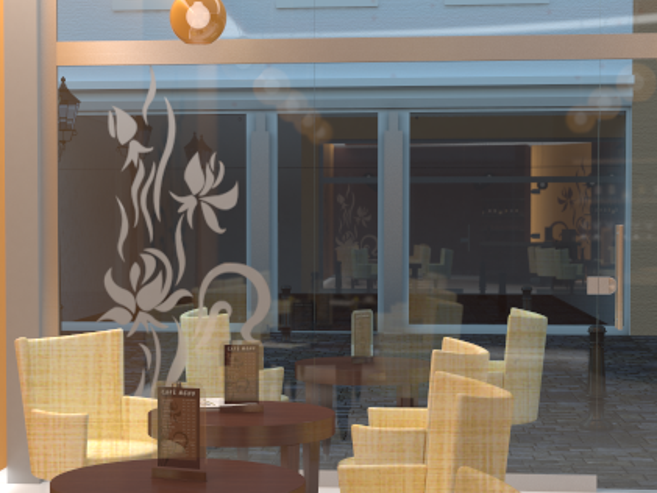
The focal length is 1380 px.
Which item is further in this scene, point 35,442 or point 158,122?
point 158,122

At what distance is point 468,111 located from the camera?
8.08 m

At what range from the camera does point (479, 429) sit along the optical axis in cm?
441

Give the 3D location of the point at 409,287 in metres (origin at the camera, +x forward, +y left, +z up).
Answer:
(8.12, -0.47, -0.24)

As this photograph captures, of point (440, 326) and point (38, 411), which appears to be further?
point (440, 326)

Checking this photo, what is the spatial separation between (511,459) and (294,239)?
1.80m

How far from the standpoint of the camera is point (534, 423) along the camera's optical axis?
808 cm

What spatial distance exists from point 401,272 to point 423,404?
79cm

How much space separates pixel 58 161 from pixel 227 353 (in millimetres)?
2396

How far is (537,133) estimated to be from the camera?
806 cm

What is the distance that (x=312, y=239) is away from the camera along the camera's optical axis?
815cm

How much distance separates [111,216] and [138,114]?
624mm

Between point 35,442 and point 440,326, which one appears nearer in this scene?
point 35,442

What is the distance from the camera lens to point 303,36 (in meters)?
8.13

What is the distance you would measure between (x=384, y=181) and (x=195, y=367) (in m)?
1.57

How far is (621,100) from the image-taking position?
803cm

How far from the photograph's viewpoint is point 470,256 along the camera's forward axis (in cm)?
809

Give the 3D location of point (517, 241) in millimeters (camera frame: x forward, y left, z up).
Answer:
(8074, -1092, 30)

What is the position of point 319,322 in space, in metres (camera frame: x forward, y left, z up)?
(8.15, 0.06, -0.45)

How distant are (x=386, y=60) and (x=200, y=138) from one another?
118 cm

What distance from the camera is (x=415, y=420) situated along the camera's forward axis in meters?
6.60
